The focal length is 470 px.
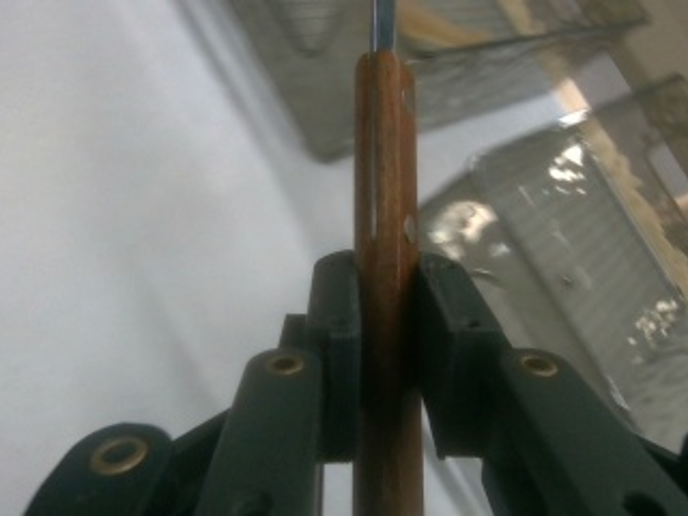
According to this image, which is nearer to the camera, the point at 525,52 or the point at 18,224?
the point at 18,224

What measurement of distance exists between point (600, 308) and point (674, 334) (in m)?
0.071

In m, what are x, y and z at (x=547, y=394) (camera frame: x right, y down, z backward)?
(0.026, 0.018, -0.061)

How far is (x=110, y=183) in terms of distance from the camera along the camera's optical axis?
170 millimetres

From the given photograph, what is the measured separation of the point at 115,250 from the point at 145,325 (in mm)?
29

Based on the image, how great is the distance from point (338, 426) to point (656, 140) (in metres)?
0.363

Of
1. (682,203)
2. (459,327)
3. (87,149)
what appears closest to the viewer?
(459,327)

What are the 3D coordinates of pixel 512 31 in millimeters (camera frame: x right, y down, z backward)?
(134, -180, -369)

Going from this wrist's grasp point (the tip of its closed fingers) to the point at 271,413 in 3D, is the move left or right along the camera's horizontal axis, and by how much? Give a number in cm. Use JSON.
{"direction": "left", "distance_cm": 1.7}

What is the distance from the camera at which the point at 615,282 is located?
316 mm

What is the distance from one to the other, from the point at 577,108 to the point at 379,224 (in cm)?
36.9

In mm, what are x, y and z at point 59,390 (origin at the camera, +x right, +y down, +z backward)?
(-86, 40, -140)

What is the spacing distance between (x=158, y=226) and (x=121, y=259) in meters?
0.018

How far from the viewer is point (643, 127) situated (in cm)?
33.6

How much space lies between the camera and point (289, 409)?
58 millimetres

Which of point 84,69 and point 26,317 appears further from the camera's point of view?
point 84,69

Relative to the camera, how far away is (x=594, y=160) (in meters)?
0.362

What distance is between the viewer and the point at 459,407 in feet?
0.233

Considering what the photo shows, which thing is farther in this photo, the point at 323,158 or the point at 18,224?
the point at 323,158

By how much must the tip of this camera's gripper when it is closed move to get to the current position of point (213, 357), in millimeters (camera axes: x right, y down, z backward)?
(-55, 29, -53)

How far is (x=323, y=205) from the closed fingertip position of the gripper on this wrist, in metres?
0.108

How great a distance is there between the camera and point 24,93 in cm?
16.5

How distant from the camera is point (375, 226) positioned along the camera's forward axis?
87 millimetres

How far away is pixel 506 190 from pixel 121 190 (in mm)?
218

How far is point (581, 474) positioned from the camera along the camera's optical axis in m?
0.048

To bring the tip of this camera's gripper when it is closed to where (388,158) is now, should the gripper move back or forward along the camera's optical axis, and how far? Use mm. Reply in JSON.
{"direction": "back", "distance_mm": 19}

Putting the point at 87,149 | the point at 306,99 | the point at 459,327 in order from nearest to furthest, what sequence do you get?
1. the point at 459,327
2. the point at 87,149
3. the point at 306,99
